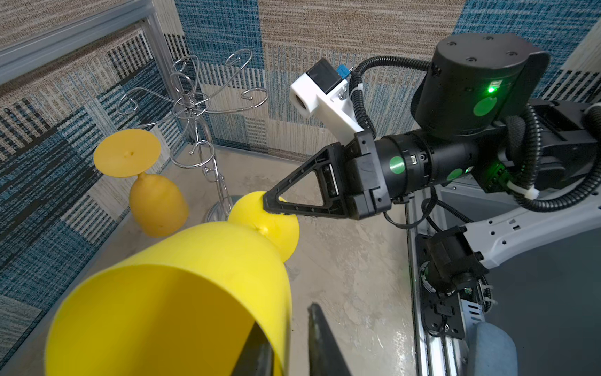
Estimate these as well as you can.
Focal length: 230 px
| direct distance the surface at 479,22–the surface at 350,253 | 498 millimeters |
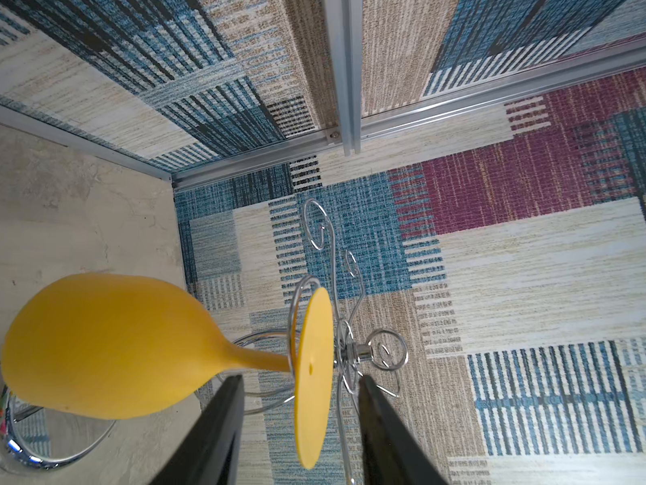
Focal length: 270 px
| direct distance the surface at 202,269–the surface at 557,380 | 682 millimeters |
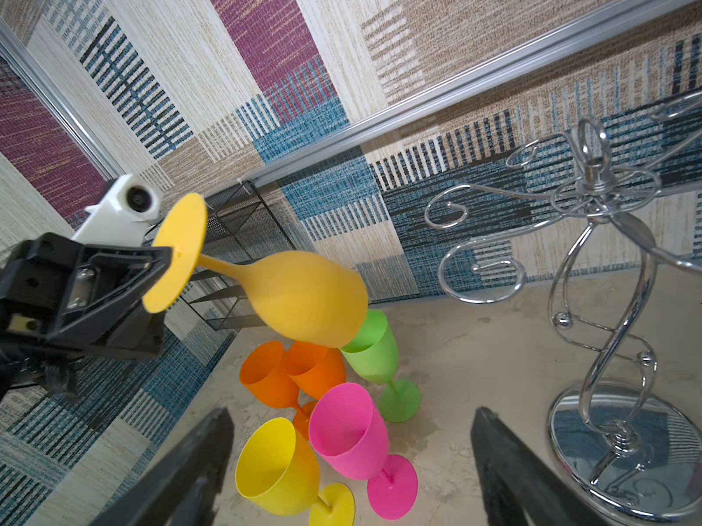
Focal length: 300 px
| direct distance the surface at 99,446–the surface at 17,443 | 139 millimeters |
